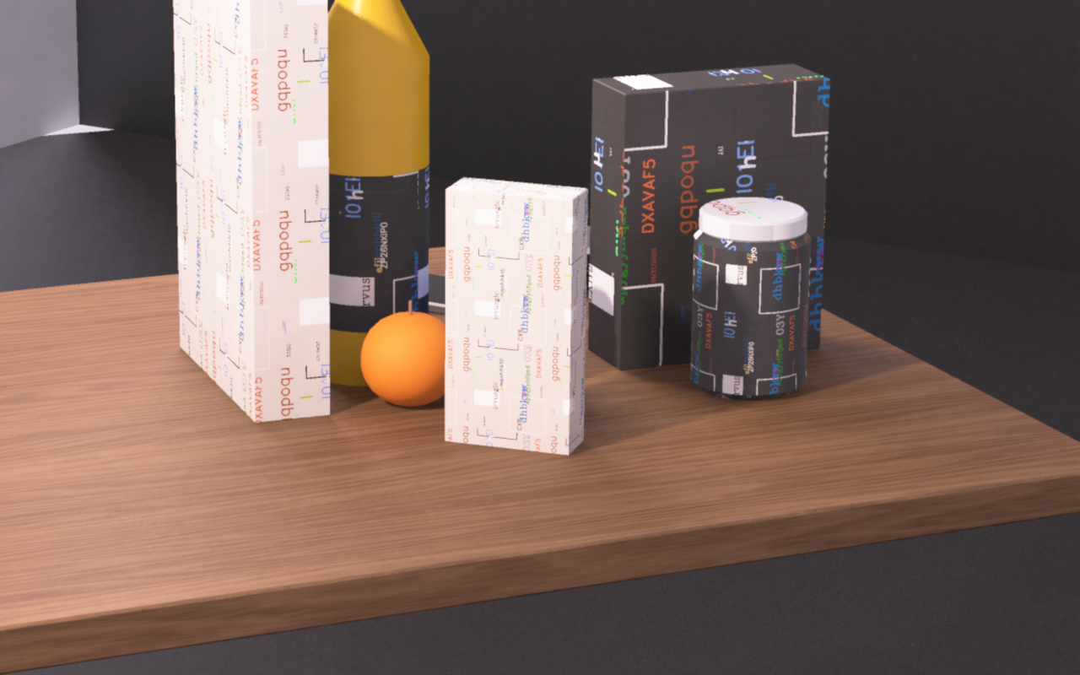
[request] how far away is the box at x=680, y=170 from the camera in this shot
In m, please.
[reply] 2.35
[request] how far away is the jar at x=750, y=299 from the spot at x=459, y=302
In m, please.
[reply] 0.23
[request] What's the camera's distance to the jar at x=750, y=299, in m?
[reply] 2.28
